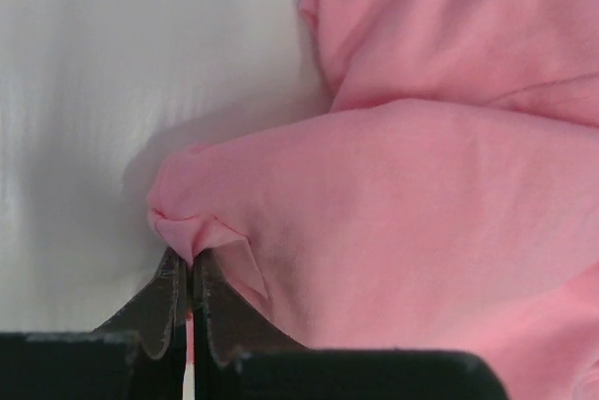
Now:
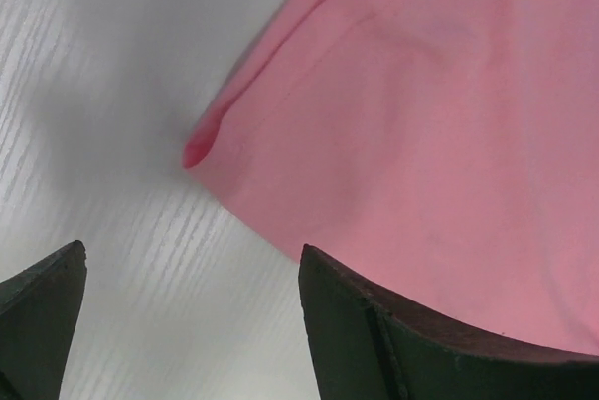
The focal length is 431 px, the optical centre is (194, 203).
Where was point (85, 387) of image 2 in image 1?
out of view
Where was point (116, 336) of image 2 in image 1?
out of view
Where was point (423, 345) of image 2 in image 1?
on the gripper
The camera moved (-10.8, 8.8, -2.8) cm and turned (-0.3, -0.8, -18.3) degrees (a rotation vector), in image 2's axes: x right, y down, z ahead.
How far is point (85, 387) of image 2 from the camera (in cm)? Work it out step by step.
Same point in image 1: out of view, so can't triangulate
Depth by eye ≈ 21.2 cm
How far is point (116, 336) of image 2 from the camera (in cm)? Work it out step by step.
Same point in image 1: out of view, so can't triangulate
Depth by eye ≈ 20.5 cm
